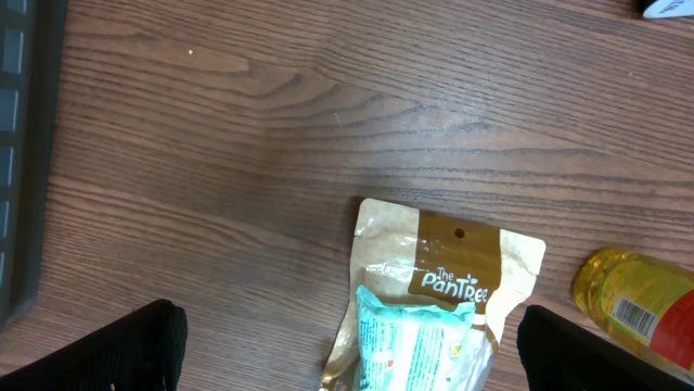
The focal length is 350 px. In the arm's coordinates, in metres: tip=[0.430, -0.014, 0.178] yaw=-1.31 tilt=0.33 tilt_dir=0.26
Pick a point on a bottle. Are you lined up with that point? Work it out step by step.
Bottle: at (632, 288)
Where the gripper would land: (347, 210)
Offset right in the image ≈ 0.190 m
Offset up in the image ≈ -0.043 m
Image right, in the arm's axes = (cos(yaw), sin(yaw)) = (cos(-1.31), sin(-1.31)) = (0.258, -0.966)
Image up, in the arm's axes = (-sin(yaw), cos(yaw)) = (0.966, 0.258)
Move = offset right × image right + offset up × image up = 0.190 × (0.258, -0.966) + (-0.043) × (0.966, 0.258) = (0.007, -0.195) m
Goal = tip + move = (0.430, -0.014) + (0.007, -0.195) = (0.437, -0.209) m
Length of the move = √(0.007² + (-0.195)²) = 0.195 m
Lined up (within 0.02 m)? 0.195 ≥ 0.02, so no
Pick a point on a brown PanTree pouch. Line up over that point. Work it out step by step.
Brown PanTree pouch: at (432, 259)
Where the gripper would land: (347, 210)
Offset right in the image ≈ 0.059 m
Offset up in the image ≈ -0.027 m
Image right, in the arm's axes = (cos(yaw), sin(yaw)) = (cos(-1.31), sin(-1.31)) = (0.258, -0.966)
Image up, in the arm's axes = (-sin(yaw), cos(yaw)) = (0.966, 0.258)
Move = offset right × image right + offset up × image up = 0.059 × (0.258, -0.966) + (-0.027) × (0.966, 0.258) = (-0.011, -0.064) m
Goal = tip + move = (0.430, -0.014) + (-0.011, -0.064) = (0.419, -0.078) m
Length of the move = √((-0.011)² + (-0.064)²) = 0.065 m
Lined up before moving (within 0.02 m)? 0.065 ≥ 0.02, so no
